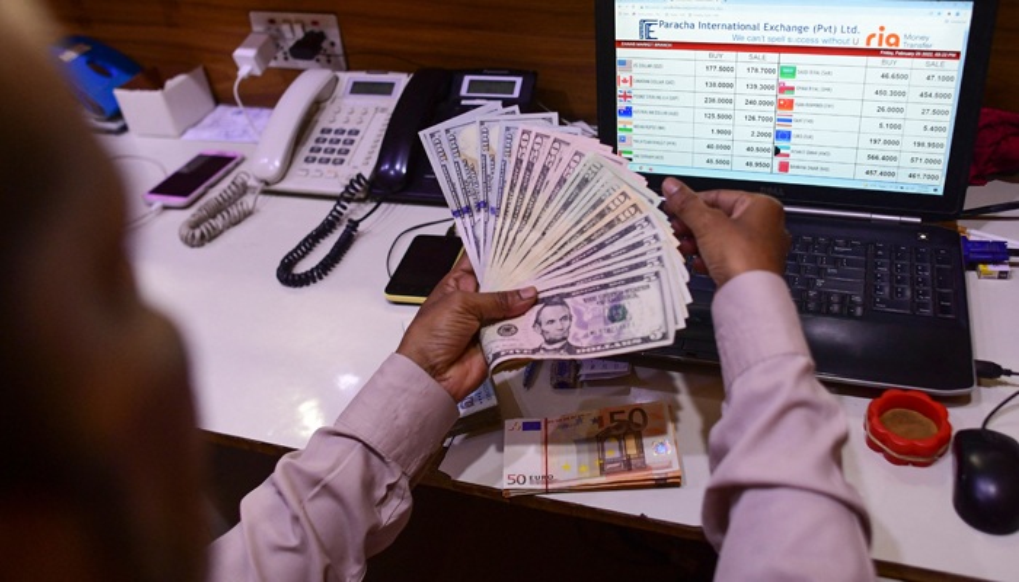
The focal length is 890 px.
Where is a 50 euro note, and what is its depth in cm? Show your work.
Location: (591, 451)
Edges: (502, 460), (674, 443)
Span in pixels = sqrt((674 - 502)**2 + (460 - 443)**2) = 173 px
Physical span ~ 13.8 cm
Depth = focal length * physical span / span in pixels = 890 * 13.8 / 173 = 71.0 cm
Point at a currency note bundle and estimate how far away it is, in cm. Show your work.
Location: (559, 237)
Edges: (457, 118), (652, 345)
Span in pixels = sqrt((652 - 457)**2 + (345 - 118)**2) = 299 px
Physical span ~ 25.2 cm
Depth = focal length * physical span / span in pixels = 890 * 25.2 / 299 = 75.0 cm
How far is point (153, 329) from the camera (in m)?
0.408
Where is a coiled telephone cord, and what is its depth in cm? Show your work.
Location: (320, 236)
Edges: (288, 285), (369, 181)
Span in pixels = sqrt((369 - 288)**2 + (285 - 181)**2) = 132 px
Physical span ~ 14.2 cm
Depth = focal length * physical span / span in pixels = 890 * 14.2 / 132 = 95.7 cm
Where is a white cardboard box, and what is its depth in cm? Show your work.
Location: (165, 101)
Edges: (121, 109), (211, 93)
Span in pixels = sqrt((211 - 121)**2 + (109 - 93)**2) = 91 px
Physical span ~ 12.3 cm
Depth = focal length * physical span / span in pixels = 890 * 12.3 / 91 = 120.3 cm
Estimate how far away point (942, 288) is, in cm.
75.2
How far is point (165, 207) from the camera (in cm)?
107.8
